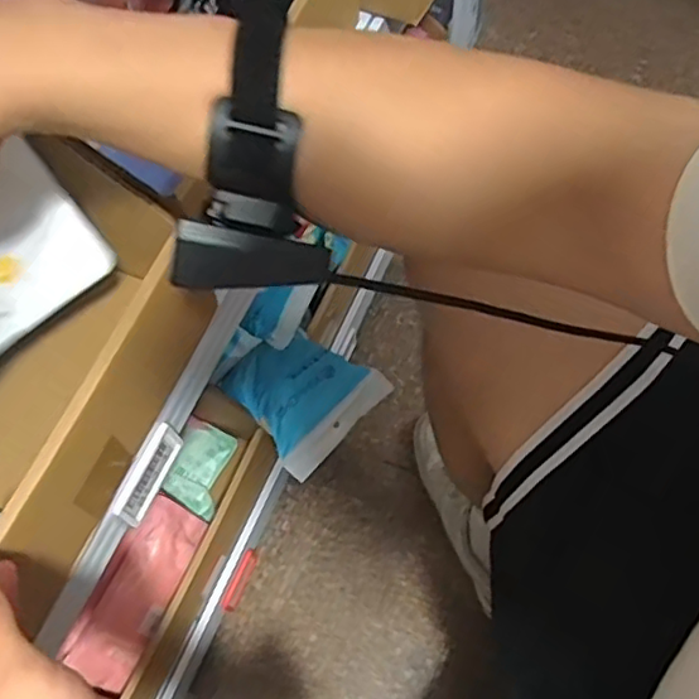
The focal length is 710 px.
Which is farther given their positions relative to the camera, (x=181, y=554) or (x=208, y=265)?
(x=181, y=554)

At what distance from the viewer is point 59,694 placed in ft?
0.91

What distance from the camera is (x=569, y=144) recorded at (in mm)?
278

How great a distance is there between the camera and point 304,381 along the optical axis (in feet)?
2.43

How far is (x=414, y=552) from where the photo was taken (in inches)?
36.57

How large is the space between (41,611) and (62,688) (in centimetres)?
10.8

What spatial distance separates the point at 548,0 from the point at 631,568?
52.39 inches

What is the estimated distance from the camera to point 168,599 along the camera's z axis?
71.5cm

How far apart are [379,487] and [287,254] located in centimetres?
70.3

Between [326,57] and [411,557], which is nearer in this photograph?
[326,57]

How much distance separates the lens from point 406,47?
11.16 inches

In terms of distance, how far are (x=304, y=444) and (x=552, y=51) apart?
0.98 meters

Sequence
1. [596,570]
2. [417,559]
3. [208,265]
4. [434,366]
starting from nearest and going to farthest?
[208,265], [596,570], [434,366], [417,559]

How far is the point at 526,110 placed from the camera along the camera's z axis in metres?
0.28

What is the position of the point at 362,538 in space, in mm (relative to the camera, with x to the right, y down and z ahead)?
(18, 252, 941)

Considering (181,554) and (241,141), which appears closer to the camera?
(241,141)

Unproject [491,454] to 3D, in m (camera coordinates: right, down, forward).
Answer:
(0.110, 0.082, 0.549)

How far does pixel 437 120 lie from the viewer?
11.04 inches

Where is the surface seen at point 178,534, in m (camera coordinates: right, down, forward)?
(-0.177, 0.192, 0.730)

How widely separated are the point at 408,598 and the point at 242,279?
69.5 centimetres

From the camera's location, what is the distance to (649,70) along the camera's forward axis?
134.4 centimetres

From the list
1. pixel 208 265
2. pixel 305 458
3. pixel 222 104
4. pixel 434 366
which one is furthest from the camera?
pixel 305 458

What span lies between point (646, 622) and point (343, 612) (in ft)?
1.64
